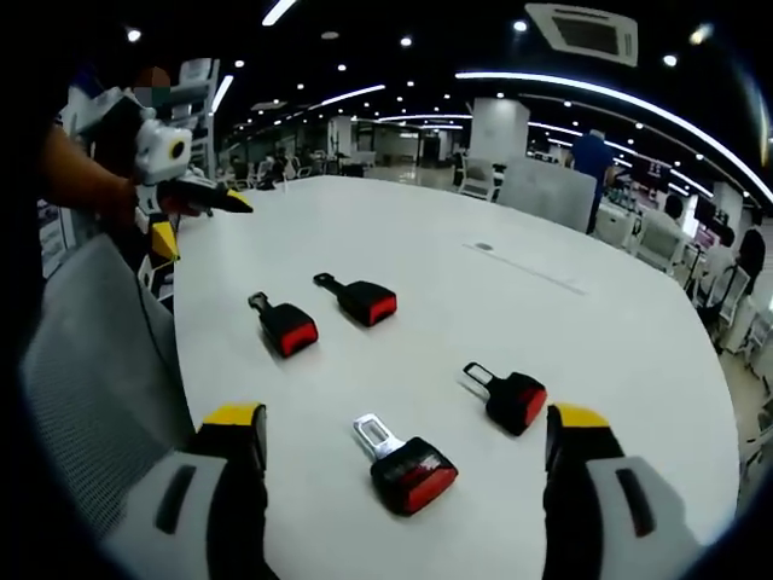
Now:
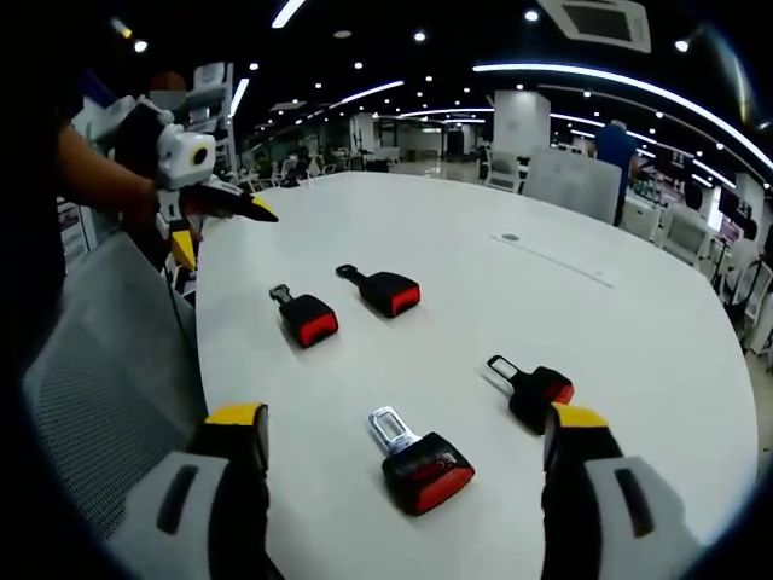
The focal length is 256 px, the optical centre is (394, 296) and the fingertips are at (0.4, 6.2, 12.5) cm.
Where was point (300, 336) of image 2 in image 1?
[280, 345]
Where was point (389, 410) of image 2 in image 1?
[372, 417]
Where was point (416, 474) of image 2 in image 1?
[404, 477]
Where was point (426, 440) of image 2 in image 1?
[411, 445]
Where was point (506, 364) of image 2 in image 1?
[482, 370]
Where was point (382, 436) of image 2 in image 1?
[367, 443]
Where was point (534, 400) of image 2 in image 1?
[510, 404]
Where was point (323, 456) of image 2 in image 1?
[311, 462]
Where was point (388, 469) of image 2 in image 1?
[376, 474]
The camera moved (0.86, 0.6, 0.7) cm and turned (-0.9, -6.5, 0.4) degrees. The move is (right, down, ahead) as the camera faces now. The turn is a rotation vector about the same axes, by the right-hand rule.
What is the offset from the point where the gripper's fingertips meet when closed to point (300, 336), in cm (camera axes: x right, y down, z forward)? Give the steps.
Same point in image 1: (280, 345)
Lens distortion: too large to triangulate
Depth by eye ≈ 24.6 cm
Right of the camera ≈ -9.7 cm
Down from the camera ≈ 4.1 cm
Offset = (right, down, depth) − fingertips = (-9.7, 4.1, 24.6) − (0.4, 6.2, 12.5) = (-10.1, -2.1, 12.1) cm
If I closed now, would that point be between the fingertips? no
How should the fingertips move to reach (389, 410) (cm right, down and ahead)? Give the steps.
Same point in image 1: (372, 417)
Lens distortion: too large to triangulate
Depth by eye ≈ 18.8 cm
Right of the camera ≈ -0.4 cm
Down from the camera ≈ 9.0 cm
Offset = (right, down, depth) − fingertips = (-0.4, 9.0, 18.8) − (0.4, 6.2, 12.5) = (-0.8, 2.8, 6.3) cm
If I closed now, would that point be between the fingertips? no
